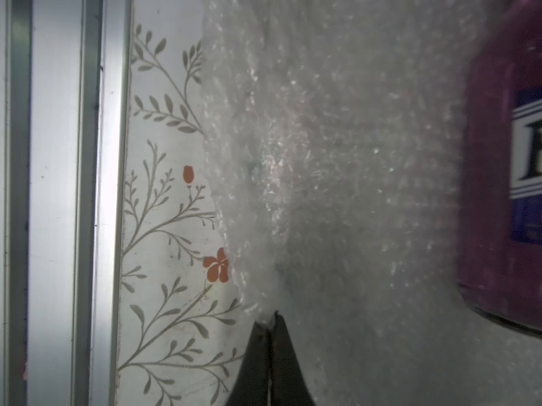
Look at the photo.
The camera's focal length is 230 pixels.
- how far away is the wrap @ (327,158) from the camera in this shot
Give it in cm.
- 12.0 centimetres
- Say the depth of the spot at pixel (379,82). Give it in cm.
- 11.7 centimetres
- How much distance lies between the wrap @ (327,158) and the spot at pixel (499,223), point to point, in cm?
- 8.8 centimetres
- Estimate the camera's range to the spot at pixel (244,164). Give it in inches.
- 4.8 inches
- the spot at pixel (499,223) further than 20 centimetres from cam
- no
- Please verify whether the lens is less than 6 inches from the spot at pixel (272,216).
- yes
